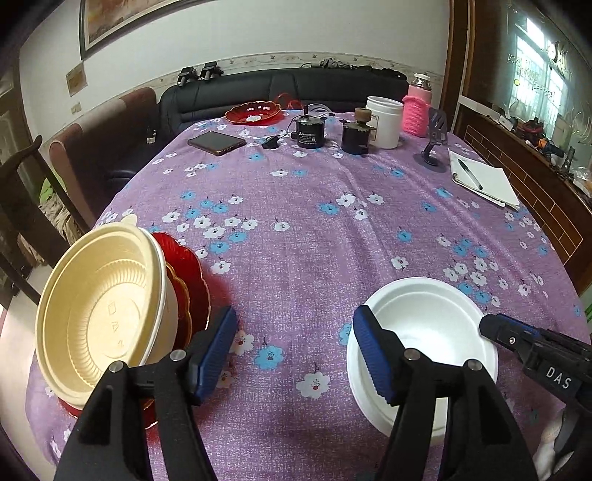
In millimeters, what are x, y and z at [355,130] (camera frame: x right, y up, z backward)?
(114, 225, -380)

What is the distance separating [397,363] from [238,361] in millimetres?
139

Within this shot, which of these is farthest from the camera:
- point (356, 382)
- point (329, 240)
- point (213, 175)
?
point (213, 175)

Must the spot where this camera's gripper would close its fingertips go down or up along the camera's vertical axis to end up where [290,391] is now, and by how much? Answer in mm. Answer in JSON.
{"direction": "down", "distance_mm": 75}

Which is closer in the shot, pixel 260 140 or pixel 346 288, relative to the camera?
pixel 346 288

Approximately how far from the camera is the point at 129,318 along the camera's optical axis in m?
0.14

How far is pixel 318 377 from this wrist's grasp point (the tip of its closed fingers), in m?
0.07

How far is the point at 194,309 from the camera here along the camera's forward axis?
0.16 meters

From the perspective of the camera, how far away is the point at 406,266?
231 mm

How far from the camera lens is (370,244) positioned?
9.96 inches

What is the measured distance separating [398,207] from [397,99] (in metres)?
1.39

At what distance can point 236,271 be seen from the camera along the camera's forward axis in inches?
9.06

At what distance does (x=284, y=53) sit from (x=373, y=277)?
66.67 inches

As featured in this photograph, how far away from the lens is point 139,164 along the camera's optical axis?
3.348 feet

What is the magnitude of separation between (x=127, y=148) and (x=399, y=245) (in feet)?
5.35

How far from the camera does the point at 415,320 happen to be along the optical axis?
169 mm

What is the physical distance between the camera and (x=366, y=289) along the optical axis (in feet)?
0.70

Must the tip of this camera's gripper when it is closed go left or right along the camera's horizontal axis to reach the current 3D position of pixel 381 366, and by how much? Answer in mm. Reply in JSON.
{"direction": "right", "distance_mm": 33}

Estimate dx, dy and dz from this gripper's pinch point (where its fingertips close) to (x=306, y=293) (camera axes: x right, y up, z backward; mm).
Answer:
(10, -7, -83)

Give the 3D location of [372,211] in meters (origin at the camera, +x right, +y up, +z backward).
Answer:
(0.104, 0.052, -0.293)

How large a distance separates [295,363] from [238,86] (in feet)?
5.06

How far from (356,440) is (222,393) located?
11.1cm

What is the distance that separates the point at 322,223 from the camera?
0.916 feet

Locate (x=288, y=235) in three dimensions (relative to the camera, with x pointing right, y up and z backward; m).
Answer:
(-0.008, 0.016, -0.265)

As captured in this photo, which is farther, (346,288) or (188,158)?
(188,158)

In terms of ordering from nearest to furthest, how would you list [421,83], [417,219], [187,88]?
[417,219] → [421,83] → [187,88]

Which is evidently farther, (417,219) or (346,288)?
(417,219)
